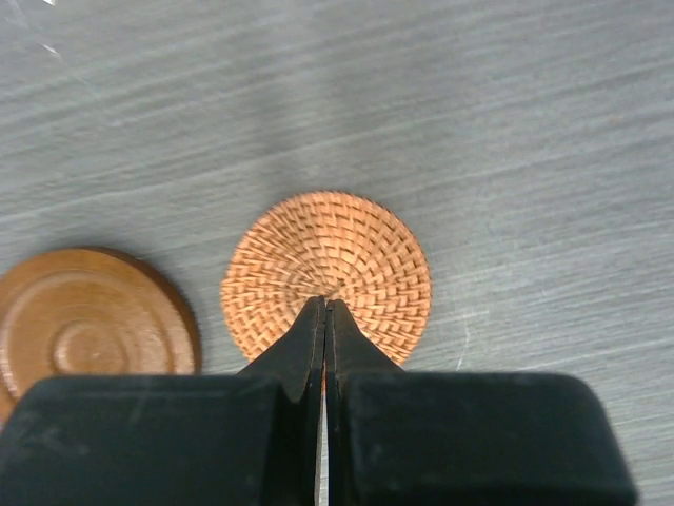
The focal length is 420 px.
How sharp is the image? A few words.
Slightly soft and grainy.
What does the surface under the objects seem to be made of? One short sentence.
It looks like grey wood or a wood-grain laminate.
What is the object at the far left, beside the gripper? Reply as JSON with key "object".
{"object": "round brown lid or disc with concentric rings"}
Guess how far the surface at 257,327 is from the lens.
It's about 19.8cm away.
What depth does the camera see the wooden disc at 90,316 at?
Its depth is about 19.7cm.
